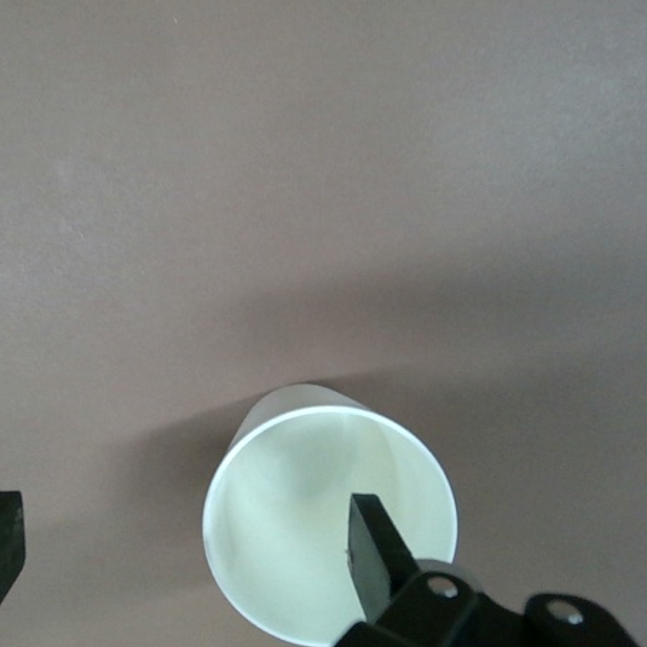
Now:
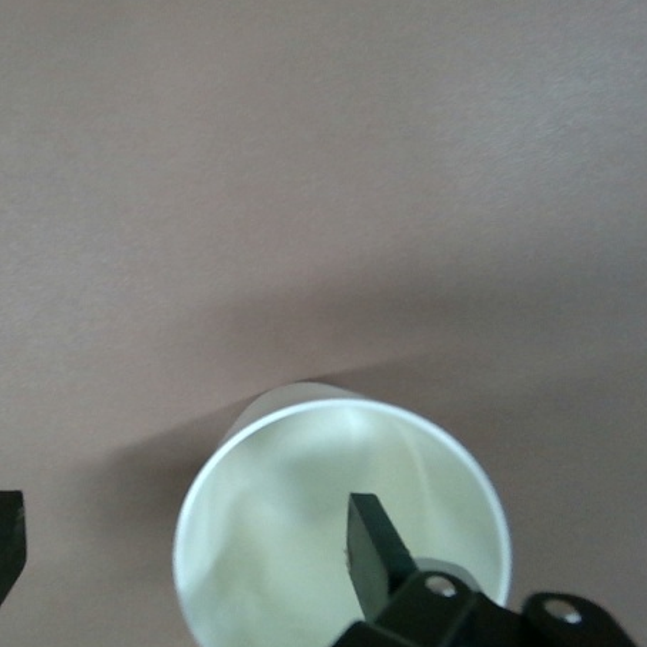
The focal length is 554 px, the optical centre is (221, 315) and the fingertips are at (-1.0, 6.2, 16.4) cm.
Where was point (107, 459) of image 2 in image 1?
[136, 439]
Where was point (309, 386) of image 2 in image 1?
[311, 389]
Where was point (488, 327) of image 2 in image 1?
[472, 329]
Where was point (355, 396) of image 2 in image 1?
[351, 403]
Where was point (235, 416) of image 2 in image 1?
[246, 411]
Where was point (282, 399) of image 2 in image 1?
[288, 402]
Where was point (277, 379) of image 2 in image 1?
[283, 378]
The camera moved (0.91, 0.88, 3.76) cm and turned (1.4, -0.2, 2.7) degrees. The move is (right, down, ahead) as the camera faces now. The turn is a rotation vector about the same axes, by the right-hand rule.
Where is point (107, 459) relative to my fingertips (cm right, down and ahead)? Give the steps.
Match in image 1: (136, 439)
Lens distortion: small
With the camera's turn undone = (136, 439) rotated by (-1.4, 0.2, -2.7) degrees = (144, 457)
Parallax in x = 144 - 107 = 37 px
Pixels from centre = 144 - 221 = -77 px
Depth = (focal length * move right - pixels from centre * move ahead) / parallax = (554 * 0.91 - (-77) * 3.76) / 37 = (504.14 - (-289.52)) / 37 = 793.66 / 37 = 21.5 cm
Right of the camera = (x - centre x) * depth / focal length = (107 - 221) * 21.5 / 554 = -4.4 cm
Down from the camera = (y - centre y) * depth / focal length = (459 - 315) * 21.5 / 554 = 5.6 cm
Offset = (right, down, depth) - fingertips = (-4.4, 5.6, 21.5) - (-1.0, 6.2, 16.4) = (-3.4, -0.6, 5.1) cm
Between the fingers? no
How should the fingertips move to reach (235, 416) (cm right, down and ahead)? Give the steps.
Match in image 1: (246, 411)
Lens distortion: small
With the camera's turn undone = (246, 411) rotated by (-1.4, 0.2, -2.7) degrees = (253, 424)
Parallax in x = 253 - 235 = 18 px
Pixels from centre = 253 - 221 = 32 px
Depth = (focal length * move right - pixels from centre * move ahead) / parallax = (554 * 0.91 - 32 * 3.76) / 18 = (504.14 - 120.32) / 18 = 383.82 / 18 = 21.3 cm
Right of the camera = (x - centre x) * depth / focal length = (235 - 221) * 21.3 / 554 = 0.5 cm
Down from the camera = (y - centre y) * depth / focal length = (416 - 315) * 21.3 / 554 = 3.9 cm
Offset = (right, down, depth) - fingertips = (0.5, 3.9, 21.3) - (-1.0, 6.2, 16.4) = (1.5, -2.3, 4.9) cm
Between the fingers? no
